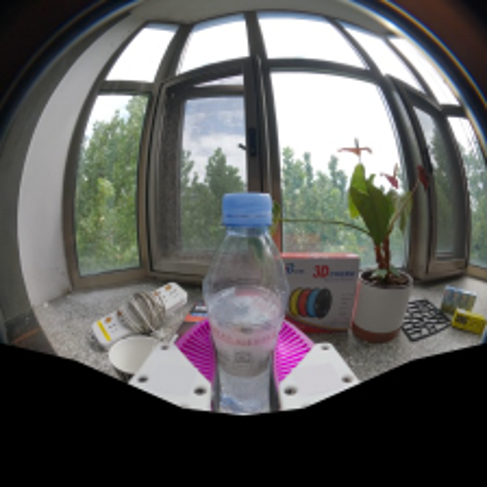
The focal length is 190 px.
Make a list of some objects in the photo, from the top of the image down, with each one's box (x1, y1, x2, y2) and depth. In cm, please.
1. potted plant: [274, 141, 428, 344]; 32.9 cm
2. 3D printer filament box: [283, 252, 359, 333]; 42.3 cm
3. white power strip: [91, 283, 187, 350]; 34.6 cm
4. white bowl: [109, 335, 159, 378]; 20.8 cm

